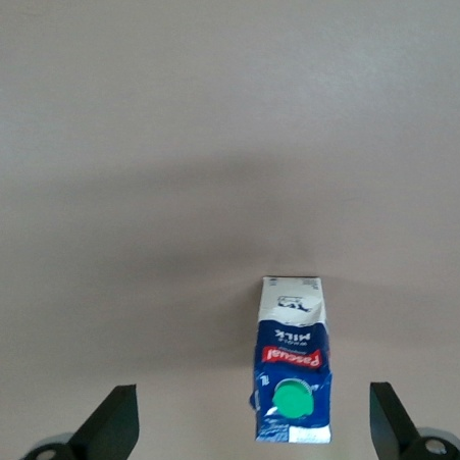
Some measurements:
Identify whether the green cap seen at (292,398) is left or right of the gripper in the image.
Right
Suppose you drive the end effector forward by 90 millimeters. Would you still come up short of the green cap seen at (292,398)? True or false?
True
